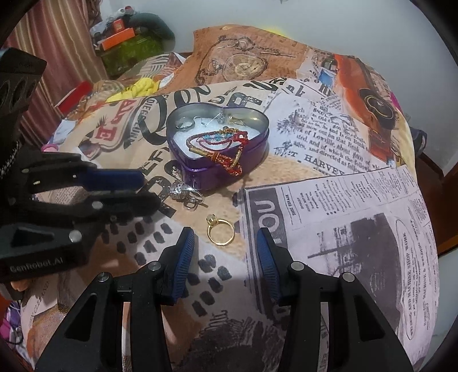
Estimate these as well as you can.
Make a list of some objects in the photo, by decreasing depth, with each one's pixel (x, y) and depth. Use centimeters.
yellow cloth: [145, 86], 48.2 cm
silver ring: [183, 123], 16.8 cm
silver ring: [191, 197], 14.3 cm
gold ring: [212, 220], 13.2 cm
red beaded bracelet: [231, 165], 11.6 cm

